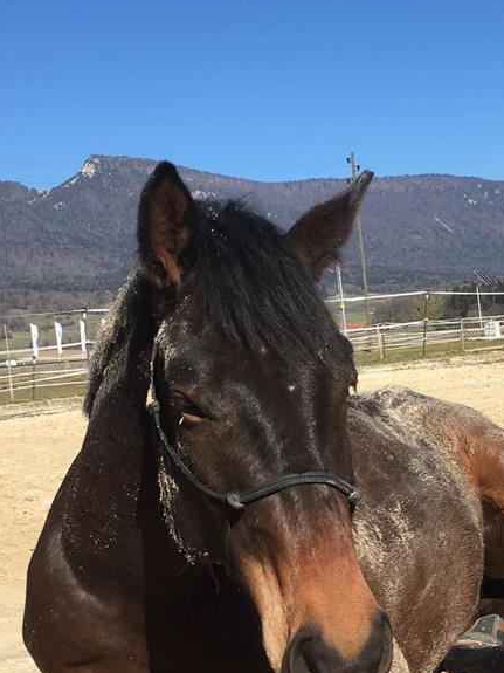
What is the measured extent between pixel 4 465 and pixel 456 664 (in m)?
8.67

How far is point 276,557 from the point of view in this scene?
6.95 feet

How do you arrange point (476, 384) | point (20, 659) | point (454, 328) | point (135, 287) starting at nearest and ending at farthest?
point (135, 287)
point (20, 659)
point (476, 384)
point (454, 328)

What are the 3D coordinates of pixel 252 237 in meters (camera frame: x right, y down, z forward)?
(0.00, -0.26, 2.58)

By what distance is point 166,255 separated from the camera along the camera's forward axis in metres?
2.55

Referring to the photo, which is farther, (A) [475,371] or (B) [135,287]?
(A) [475,371]

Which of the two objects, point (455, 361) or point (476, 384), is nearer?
point (476, 384)

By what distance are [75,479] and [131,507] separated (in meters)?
0.33

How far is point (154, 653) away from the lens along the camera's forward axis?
298 cm

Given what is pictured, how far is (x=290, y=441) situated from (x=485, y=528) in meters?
2.82

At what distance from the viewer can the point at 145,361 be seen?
2804 mm

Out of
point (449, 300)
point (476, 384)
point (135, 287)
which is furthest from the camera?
point (449, 300)

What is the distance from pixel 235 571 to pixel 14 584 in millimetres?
4827

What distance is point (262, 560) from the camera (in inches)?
84.9

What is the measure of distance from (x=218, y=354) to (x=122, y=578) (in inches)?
41.0

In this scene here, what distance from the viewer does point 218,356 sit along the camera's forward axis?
2333 millimetres

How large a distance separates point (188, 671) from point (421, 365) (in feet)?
64.5

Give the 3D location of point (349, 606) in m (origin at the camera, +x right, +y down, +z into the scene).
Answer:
(0.21, 0.59, 1.98)

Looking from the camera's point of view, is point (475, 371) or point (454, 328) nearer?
point (475, 371)

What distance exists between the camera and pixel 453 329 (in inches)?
1439

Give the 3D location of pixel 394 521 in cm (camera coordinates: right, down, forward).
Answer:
(61, 79, 392)

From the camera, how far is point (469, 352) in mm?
26223

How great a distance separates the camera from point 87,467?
3.09 m
